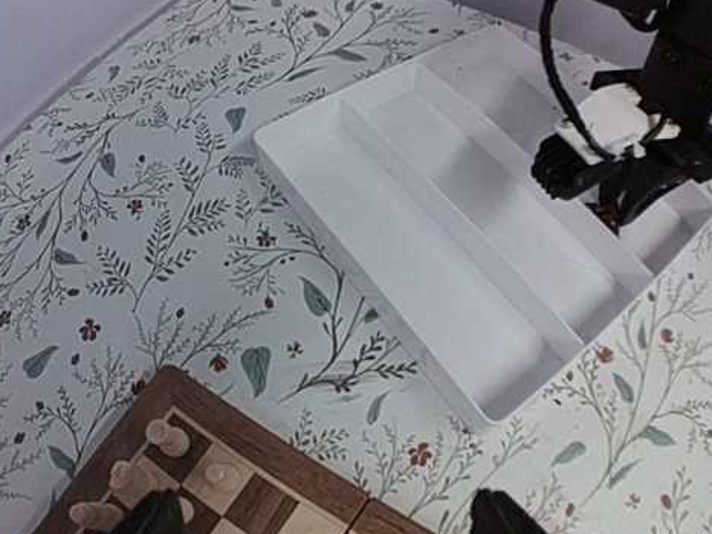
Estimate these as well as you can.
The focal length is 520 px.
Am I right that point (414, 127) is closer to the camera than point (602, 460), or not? no
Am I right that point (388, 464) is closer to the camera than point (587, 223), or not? yes
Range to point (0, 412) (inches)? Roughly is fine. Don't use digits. twelve inches
